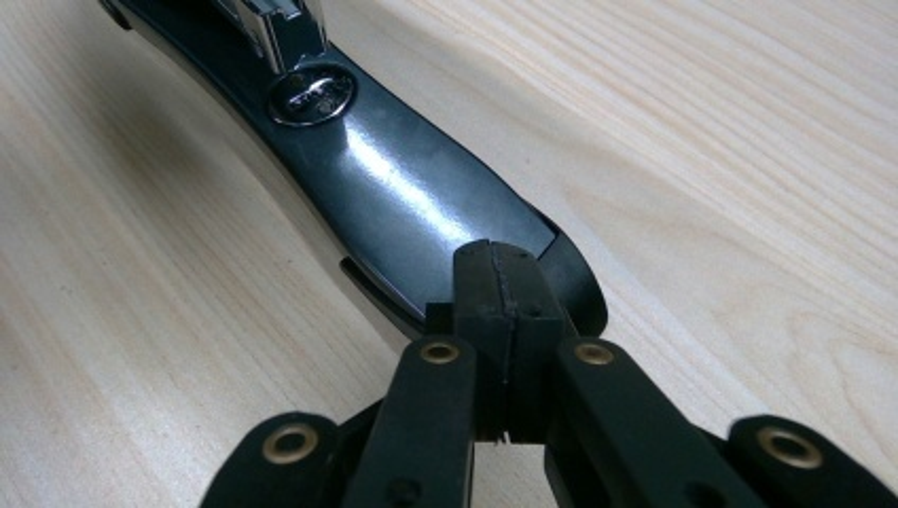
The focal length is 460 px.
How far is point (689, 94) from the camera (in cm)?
17.1
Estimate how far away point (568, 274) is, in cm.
12.0
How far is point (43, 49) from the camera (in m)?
0.162
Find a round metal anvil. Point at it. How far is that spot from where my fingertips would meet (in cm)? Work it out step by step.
Where the fingertips would meet: at (484, 280), depth ≈ 11.2 cm
Round metal anvil: at (312, 96), depth ≈ 13.7 cm
Forward = object depth − fingertip depth = 13.7 − 11.2 = 2.5 cm
Right of the fingertips ≈ -4.9 cm
Down from the fingertips ≈ -5.4 cm
Distance = √(forward² + right² + down²) = √(2.5² + (-4.9)² + (-5.4)²) = 7.7 cm
